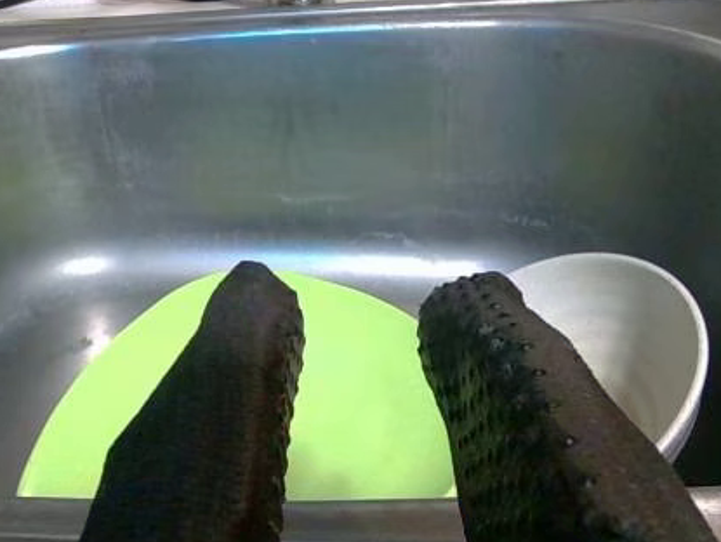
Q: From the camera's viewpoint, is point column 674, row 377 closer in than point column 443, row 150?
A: yes
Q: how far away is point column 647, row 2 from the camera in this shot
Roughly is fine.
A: 16 in
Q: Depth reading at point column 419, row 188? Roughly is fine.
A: 18 in
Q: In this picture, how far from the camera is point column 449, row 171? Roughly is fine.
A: 18 in
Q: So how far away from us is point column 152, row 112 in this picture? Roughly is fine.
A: 18 in
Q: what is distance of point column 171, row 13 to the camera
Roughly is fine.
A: 19 in
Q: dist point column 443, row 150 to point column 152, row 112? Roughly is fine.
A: 8 in
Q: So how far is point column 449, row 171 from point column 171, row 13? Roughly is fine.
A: 9 in
